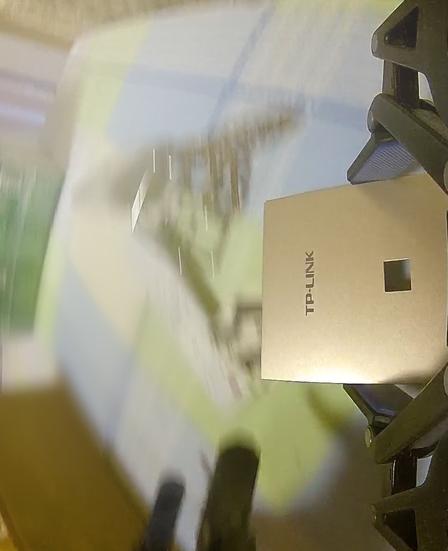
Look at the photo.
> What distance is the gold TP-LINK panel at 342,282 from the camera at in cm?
The gold TP-LINK panel at 342,282 lies at roughly 12.6 cm from the camera.
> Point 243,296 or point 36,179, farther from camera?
Comparing point 36,179 and point 243,296, the more distant object is point 36,179.
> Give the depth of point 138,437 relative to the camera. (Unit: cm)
Point 138,437 is at a depth of 29.2 cm.
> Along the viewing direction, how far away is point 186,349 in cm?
Judging by eye, point 186,349 is 24.5 cm from the camera.
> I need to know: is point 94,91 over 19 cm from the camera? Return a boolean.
True
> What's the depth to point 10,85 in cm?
The z-distance from the camera to point 10,85 is 99.7 cm.
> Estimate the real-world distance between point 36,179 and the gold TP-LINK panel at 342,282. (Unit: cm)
A string stretched from point 36,179 to the gold TP-LINK panel at 342,282 would measure 40.5 cm.
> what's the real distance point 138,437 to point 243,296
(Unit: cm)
A string stretched from point 138,437 to point 243,296 would measure 18.3 cm.
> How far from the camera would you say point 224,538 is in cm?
From where the picture was taken, point 224,538 is about 11.1 cm away.
